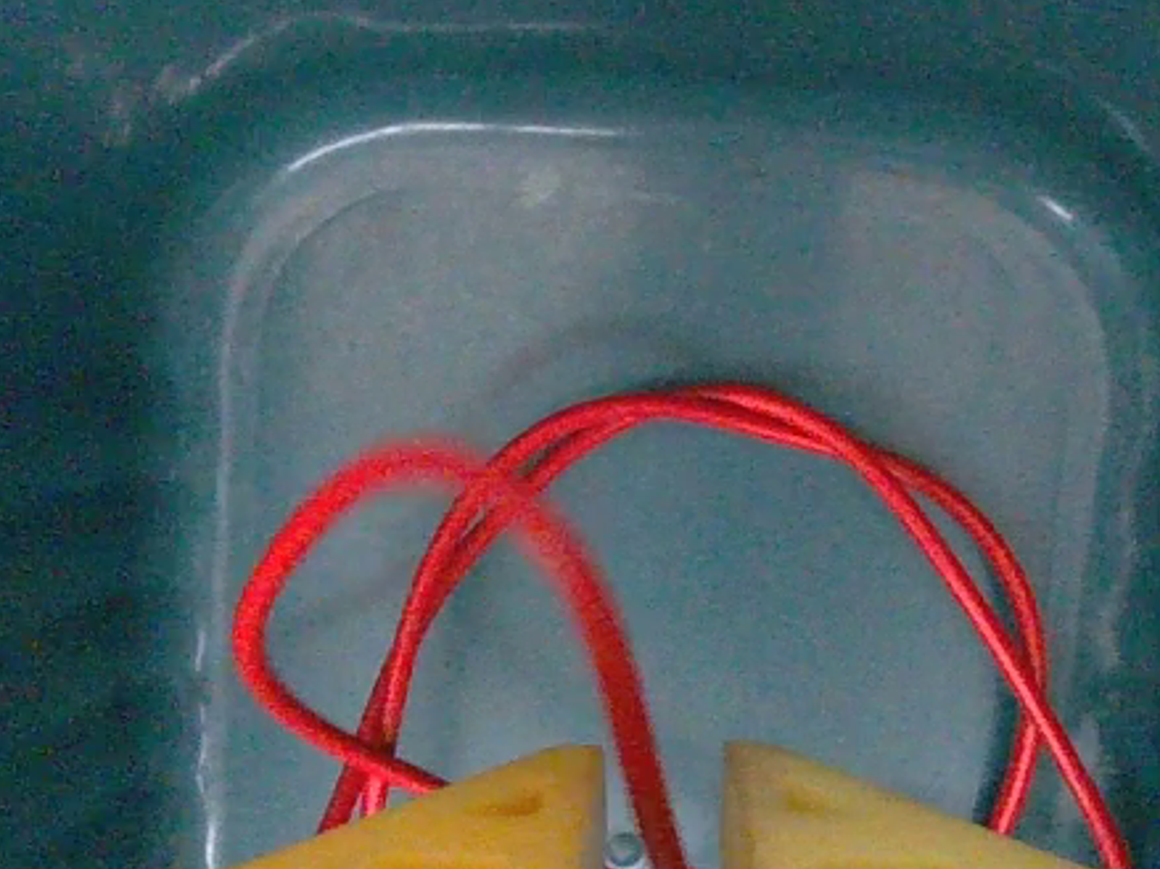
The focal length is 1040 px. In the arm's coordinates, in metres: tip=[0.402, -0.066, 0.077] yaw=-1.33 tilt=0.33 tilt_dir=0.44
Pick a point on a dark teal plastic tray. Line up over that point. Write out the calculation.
Dark teal plastic tray: at (260, 136)
Spot straight below the gripper: (688, 606)
Error right in the image ≈ -0.057 m
Error up in the image ≈ 0.065 m
Image right, in the arm's axes = (cos(yaw), sin(yaw)) = (cos(-1.33), sin(-1.33)) = (0.238, -0.971)
Image up, in the arm's axes = (-sin(yaw), cos(yaw)) = (0.971, 0.238)
Move = error right * image right + error up * image up = -0.057 * (0.238, -0.971) + 0.065 * (0.971, 0.238) = (0.050, 0.071) m
New position = tip + move = (0.402, -0.066) + (0.050, 0.071) = (0.452, 0.005) m
Length of the move = sqrt(0.050^2 + 0.071^2) = 0.087 m
Lined up before moving (within 0.02 m)? 0.087 >= 0.02, so no
